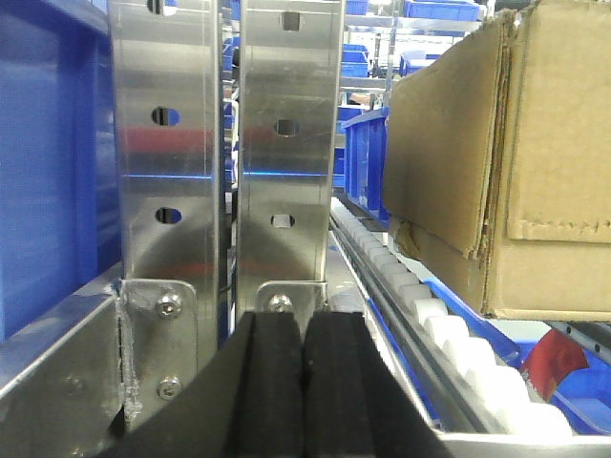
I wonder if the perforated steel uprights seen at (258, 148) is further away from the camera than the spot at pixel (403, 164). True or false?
false
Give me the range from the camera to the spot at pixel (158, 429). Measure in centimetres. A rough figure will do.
7 cm
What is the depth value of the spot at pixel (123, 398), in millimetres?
251 mm
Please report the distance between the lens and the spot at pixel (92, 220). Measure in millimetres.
274 mm
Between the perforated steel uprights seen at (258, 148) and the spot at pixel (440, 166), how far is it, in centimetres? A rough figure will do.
19 cm
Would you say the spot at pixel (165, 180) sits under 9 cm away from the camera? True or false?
false
